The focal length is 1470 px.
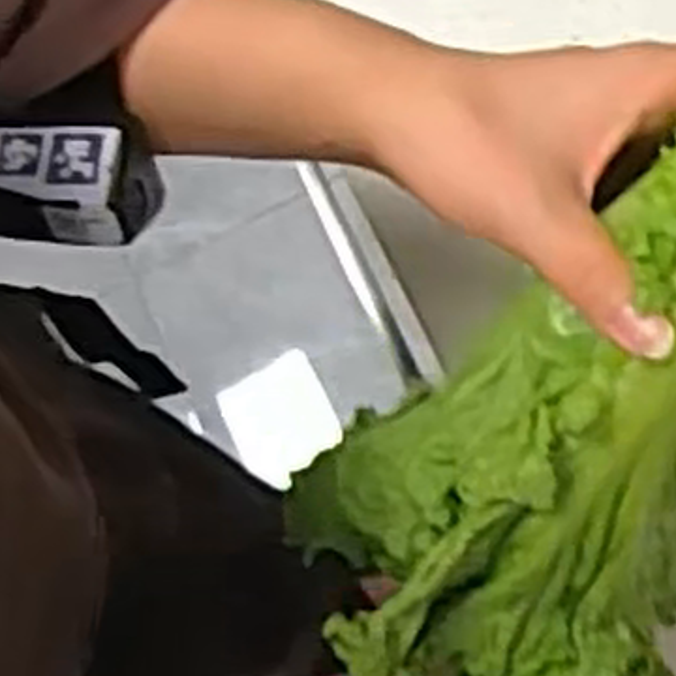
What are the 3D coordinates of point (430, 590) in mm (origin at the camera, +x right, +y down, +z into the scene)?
(25, 66, 394)

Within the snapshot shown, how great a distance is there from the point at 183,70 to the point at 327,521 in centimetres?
14.0

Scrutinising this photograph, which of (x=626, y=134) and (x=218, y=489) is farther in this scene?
(x=218, y=489)

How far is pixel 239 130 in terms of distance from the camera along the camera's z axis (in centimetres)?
42.2

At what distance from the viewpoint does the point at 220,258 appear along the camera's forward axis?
4.900ft

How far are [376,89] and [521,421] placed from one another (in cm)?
9.7

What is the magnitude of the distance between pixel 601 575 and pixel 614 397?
59 millimetres

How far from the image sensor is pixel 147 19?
1.339 ft

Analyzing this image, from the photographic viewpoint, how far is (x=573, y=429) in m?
0.372

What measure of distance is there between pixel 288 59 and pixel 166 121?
1.79 inches

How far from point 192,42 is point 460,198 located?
8.9 cm

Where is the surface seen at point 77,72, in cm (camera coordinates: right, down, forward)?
(-7.2, -7.4, 41.1)

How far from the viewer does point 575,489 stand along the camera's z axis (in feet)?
1.248

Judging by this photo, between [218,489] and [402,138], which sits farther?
[218,489]

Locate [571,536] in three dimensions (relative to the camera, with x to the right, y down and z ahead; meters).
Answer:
(0.062, 0.052, 0.389)

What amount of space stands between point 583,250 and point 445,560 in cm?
9.2

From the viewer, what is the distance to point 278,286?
4.930 ft

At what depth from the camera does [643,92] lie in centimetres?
37.8

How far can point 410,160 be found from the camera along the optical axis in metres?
0.393

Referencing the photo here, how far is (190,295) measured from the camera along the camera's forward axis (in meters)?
1.517
